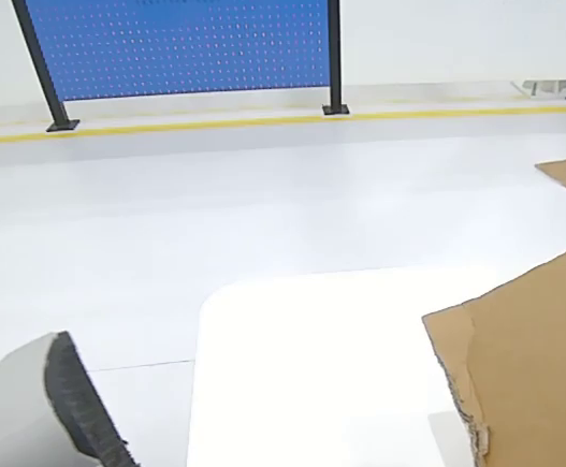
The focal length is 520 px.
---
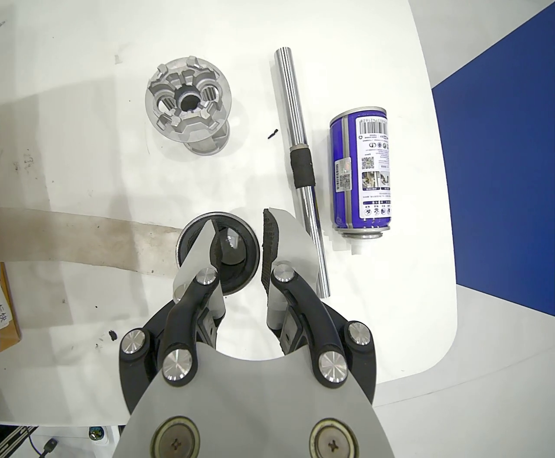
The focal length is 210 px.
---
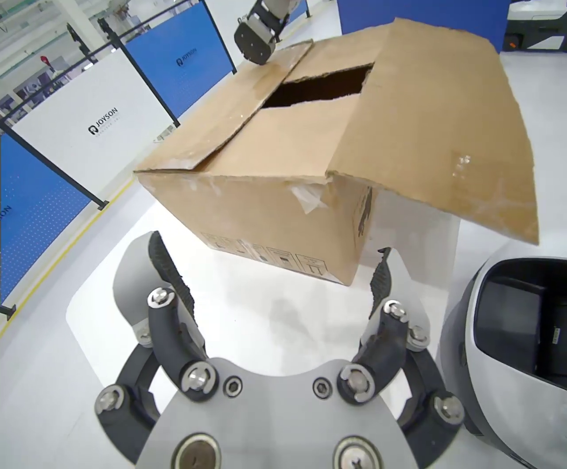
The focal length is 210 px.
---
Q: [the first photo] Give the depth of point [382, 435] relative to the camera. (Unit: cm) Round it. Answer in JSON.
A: {"answer_cm": 34}
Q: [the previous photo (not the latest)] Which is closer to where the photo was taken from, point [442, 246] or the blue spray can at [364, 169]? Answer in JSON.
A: {"answer": "blue spray can at [364, 169]"}
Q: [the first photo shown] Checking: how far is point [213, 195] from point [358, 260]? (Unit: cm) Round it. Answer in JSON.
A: {"answer_cm": 73}
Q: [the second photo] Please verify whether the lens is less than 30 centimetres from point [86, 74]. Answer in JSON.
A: {"answer": true}
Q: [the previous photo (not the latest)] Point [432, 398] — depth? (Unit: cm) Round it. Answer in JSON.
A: {"answer_cm": 87}
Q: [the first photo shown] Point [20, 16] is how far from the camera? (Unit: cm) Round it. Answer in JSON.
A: {"answer_cm": 273}
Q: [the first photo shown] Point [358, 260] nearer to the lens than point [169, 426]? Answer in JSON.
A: {"answer": false}
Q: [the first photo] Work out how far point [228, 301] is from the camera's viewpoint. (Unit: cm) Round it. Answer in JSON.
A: {"answer_cm": 49}
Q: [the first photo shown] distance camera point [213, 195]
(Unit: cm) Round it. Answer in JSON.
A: {"answer_cm": 221}
